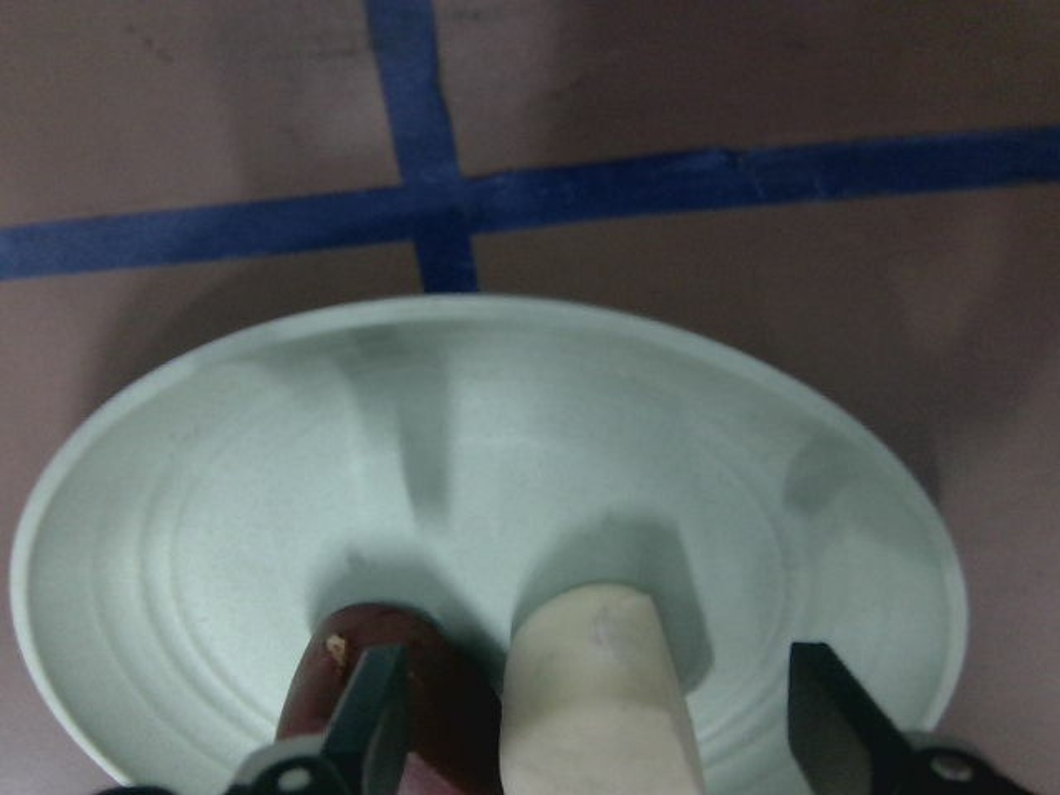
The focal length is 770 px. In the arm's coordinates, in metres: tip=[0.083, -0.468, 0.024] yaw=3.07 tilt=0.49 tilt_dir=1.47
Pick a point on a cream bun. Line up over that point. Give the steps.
Cream bun: pixel (590, 663)
Where the gripper would land: (593, 675)
Error right in the image ≈ -0.001 m
Error up in the image ≈ 0.006 m
Image right, in the arm's axes = (cos(yaw), sin(yaw)) = (cos(3.07), sin(3.07)) = (-0.997, 0.072)
Image up, in the arm's axes = (-sin(yaw), cos(yaw)) = (-0.072, -0.997)
Move = error right × image right + error up × image up = -0.001 × (-0.997, 0.072) + 0.006 × (-0.072, -0.997) = (0.001, -0.006) m
Goal = tip + move = (0.083, -0.468) + (0.001, -0.006) = (0.084, -0.474) m
Distance to move = √(0.001² + (-0.006)²) = 0.006 m
Lined up before moving (within 0.02 m)? 0.006 < 0.02, so yes
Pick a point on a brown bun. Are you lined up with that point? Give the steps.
Brown bun: pixel (438, 694)
Where the gripper would land: (593, 675)
Error right in the image ≈ -0.034 m
Error up in the image ≈ -0.012 m
Image right, in the arm's axes = (cos(yaw), sin(yaw)) = (cos(3.07), sin(3.07)) = (-0.997, 0.072)
Image up, in the arm's axes = (-sin(yaw), cos(yaw)) = (-0.072, -0.997)
Move = error right × image right + error up × image up = -0.034 × (-0.997, 0.072) + (-0.012) × (-0.072, -0.997) = (0.035, 0.010) m
Goal = tip + move = (0.083, -0.468) + (0.035, 0.010) = (0.118, -0.458) m
Distance to move = √(0.035² + 0.010²) = 0.036 m
Lined up (within 0.02 m)? 0.036 ≥ 0.02, so no
